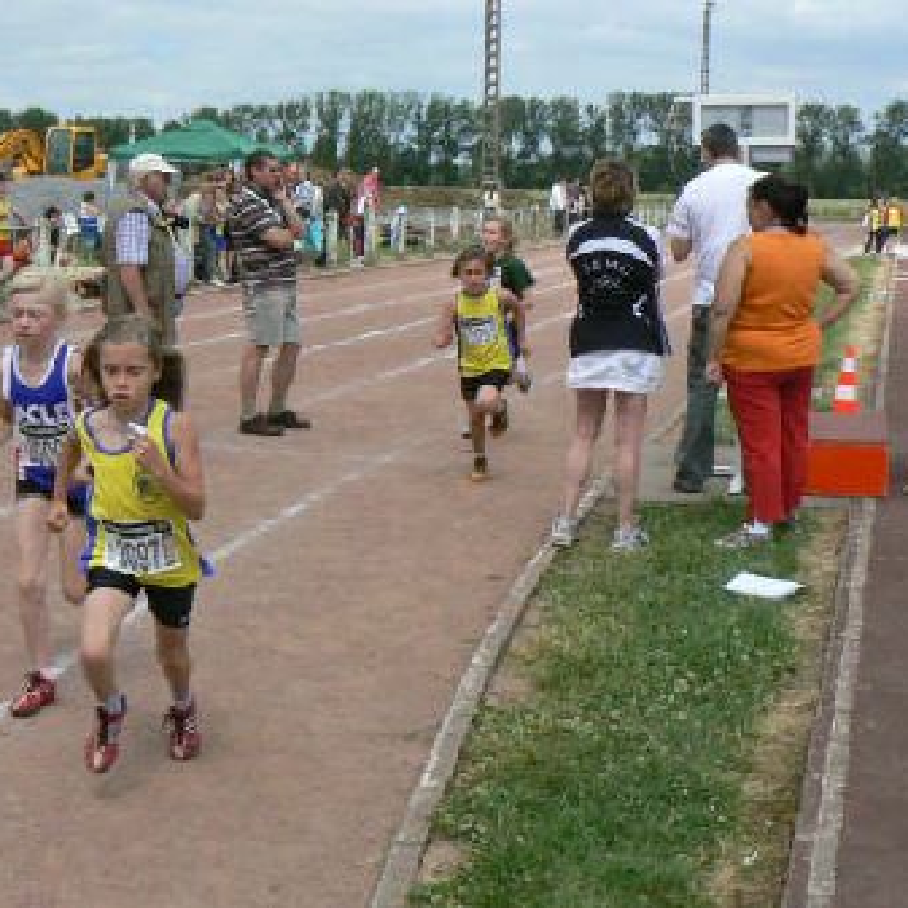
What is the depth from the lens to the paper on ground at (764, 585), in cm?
715.2
